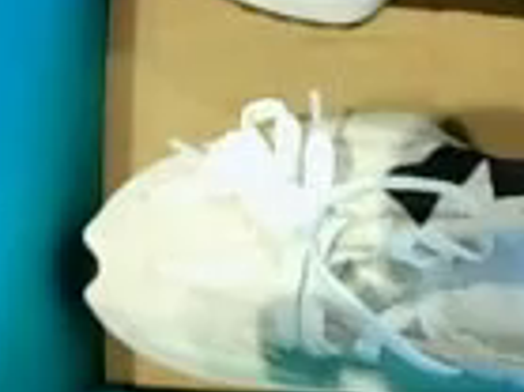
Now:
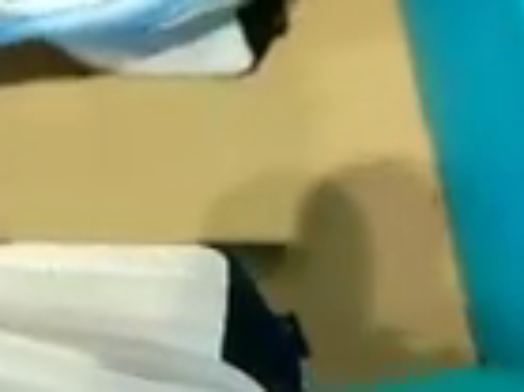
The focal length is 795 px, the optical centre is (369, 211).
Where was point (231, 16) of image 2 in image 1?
out of view
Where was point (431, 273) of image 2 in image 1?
out of view
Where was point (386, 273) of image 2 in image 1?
out of view
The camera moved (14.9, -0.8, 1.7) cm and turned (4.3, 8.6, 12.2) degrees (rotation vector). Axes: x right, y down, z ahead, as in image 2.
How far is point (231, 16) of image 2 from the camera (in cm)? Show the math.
Same point in image 1: out of view, so can't triangulate
Estimated depth ≈ 30.6 cm
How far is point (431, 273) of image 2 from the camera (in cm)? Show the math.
Same point in image 1: out of view, so can't triangulate
Estimated depth ≈ 34.8 cm
